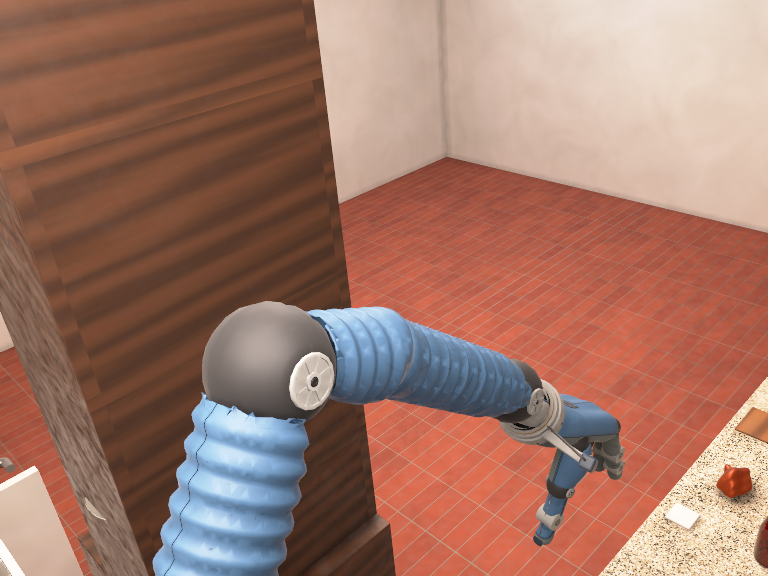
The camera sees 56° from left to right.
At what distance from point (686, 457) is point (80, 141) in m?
2.60

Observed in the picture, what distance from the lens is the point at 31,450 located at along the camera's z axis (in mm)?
3140

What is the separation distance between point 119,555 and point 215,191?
27.35 inches

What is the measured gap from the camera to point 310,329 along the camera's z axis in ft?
1.87

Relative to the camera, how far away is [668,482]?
2.67 metres

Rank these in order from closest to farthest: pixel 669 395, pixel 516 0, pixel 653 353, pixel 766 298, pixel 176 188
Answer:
pixel 176 188 < pixel 669 395 < pixel 653 353 < pixel 766 298 < pixel 516 0

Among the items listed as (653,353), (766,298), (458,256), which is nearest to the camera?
(653,353)

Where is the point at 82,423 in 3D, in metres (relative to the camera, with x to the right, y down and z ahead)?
(-0.439, 0.197, 1.039)

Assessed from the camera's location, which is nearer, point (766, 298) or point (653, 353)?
point (653, 353)

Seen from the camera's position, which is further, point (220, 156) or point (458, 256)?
point (458, 256)

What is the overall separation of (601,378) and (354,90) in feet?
9.34

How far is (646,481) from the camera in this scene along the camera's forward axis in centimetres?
268.6

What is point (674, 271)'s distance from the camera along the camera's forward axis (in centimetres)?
403.2

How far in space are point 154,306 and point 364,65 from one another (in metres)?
4.39

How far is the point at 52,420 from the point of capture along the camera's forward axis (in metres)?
1.20

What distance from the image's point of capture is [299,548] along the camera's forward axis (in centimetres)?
139.1

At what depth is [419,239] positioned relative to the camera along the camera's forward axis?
466.8 centimetres

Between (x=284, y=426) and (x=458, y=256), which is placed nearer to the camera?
(x=284, y=426)

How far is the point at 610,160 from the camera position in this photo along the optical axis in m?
4.92

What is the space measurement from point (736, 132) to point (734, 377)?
1775 mm

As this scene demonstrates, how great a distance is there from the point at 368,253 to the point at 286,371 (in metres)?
4.02

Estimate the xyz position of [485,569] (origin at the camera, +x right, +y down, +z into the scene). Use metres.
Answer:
(0.342, 0.947, 2.405)

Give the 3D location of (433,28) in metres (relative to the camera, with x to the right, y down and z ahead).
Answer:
(0.378, -1.980, 5.452)
